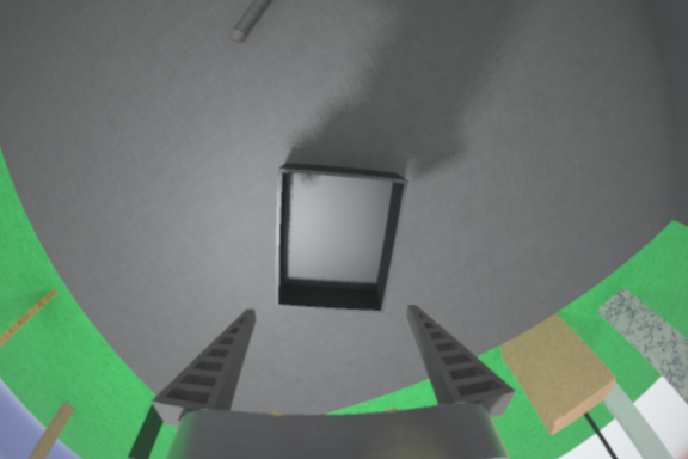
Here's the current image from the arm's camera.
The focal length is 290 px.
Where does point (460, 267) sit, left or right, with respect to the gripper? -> right
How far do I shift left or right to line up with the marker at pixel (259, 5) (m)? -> 0.063 meters left
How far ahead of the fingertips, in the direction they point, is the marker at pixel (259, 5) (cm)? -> roughly 13.1 centimeters
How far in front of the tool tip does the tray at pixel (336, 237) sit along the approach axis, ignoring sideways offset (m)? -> roughly 0.149 meters
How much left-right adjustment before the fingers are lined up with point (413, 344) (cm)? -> 11.2 centimeters right
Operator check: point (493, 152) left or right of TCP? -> right
